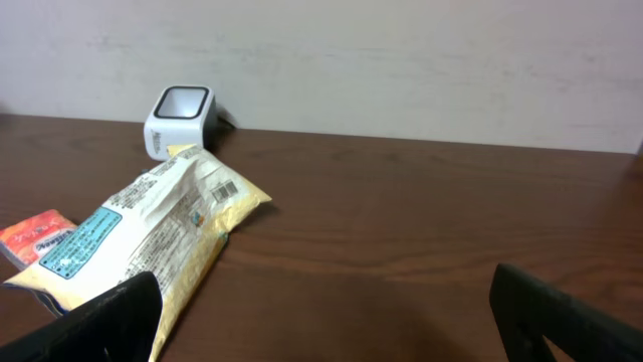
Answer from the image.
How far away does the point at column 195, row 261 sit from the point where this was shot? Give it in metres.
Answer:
Maybe 0.297 m.
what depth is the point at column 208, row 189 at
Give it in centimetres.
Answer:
About 33.3 cm from the camera.
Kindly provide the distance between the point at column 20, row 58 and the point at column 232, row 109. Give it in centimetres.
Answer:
Around 39.5 cm, point to point.
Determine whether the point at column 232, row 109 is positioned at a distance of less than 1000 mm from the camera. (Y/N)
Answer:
Y
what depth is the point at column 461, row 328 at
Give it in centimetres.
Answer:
The camera is 27.1 cm from the point at column 461, row 328.
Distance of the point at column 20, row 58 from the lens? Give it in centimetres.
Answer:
Its depth is about 59.1 cm.
